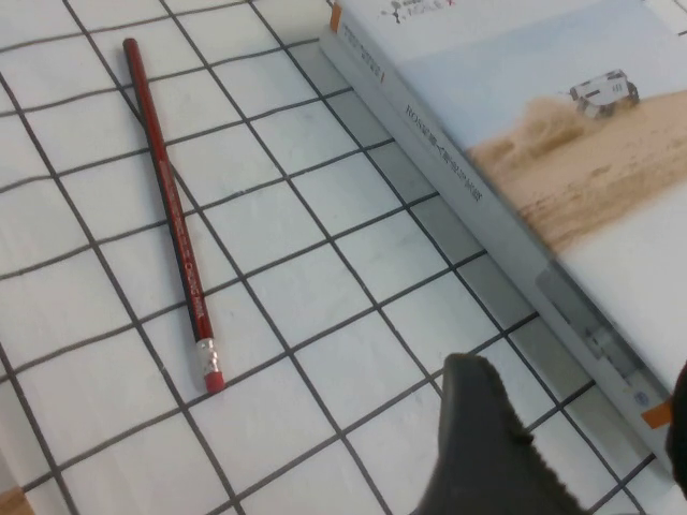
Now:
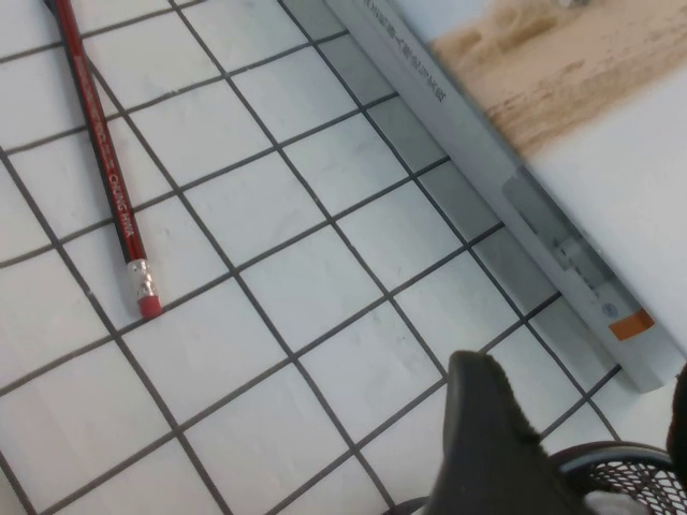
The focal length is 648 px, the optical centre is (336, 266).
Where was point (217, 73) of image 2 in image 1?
[279, 175]
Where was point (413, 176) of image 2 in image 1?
[453, 267]
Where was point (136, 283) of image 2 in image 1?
[204, 360]
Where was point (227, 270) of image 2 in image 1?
[283, 350]
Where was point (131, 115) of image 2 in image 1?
[205, 211]
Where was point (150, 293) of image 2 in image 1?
[216, 369]
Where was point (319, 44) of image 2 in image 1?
[368, 150]
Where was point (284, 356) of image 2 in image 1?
[333, 433]
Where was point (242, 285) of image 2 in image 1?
[295, 364]
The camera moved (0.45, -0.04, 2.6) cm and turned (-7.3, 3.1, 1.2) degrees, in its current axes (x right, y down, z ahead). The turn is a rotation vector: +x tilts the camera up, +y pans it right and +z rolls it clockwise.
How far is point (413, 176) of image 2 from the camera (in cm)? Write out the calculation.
Same point in image 1: (453, 267)
Lens distortion: small
Without the rotation = (453, 267) rotated by (7.3, -3.1, -1.2) degrees = (417, 182)
Disparity in y = 182 − 176 = 6 px, too small to triangulate
Estimated depth ≈ 28.8 cm
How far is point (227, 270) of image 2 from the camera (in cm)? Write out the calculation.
Same point in image 1: (283, 350)
Lens distortion: small
Without the rotation = (283, 350) rotated by (7.3, -3.1, -1.2) degrees = (249, 269)
Disparity in x = 249 − 227 = 22 px
Pixels from centre = 249 − 336 = -87 px
Depth = (focal length × move right − pixels from centre × move ahead) ÷ disparity = (648 × 0.45 − (-87) × 2.6) ÷ 22 = (291.6 − (-226.2)) ÷ 22 = 517.8 ÷ 22 = 23.5 cm
